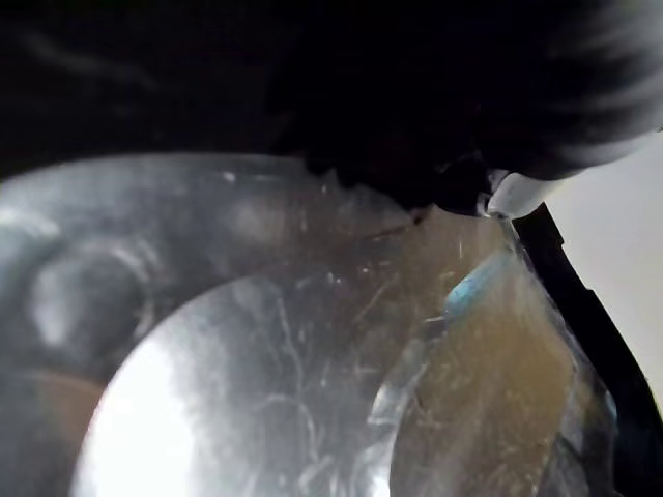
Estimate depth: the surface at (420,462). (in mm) 82
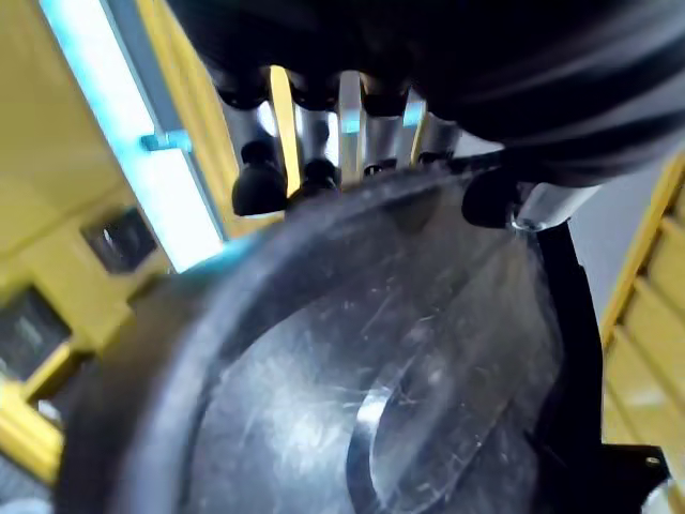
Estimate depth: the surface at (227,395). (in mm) 108
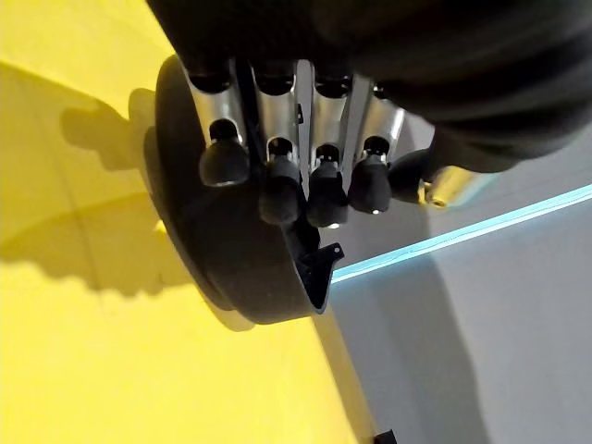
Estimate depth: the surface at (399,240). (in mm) 710
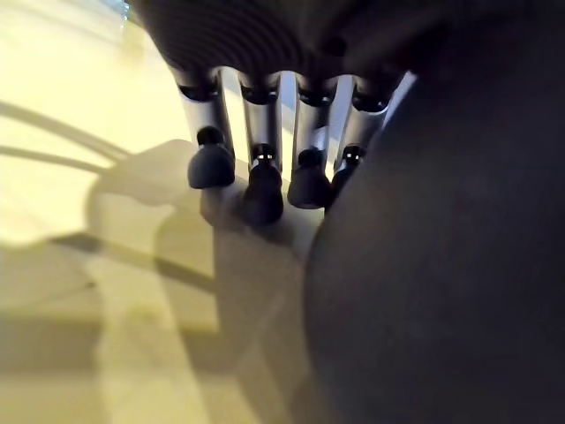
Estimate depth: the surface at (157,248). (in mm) 61
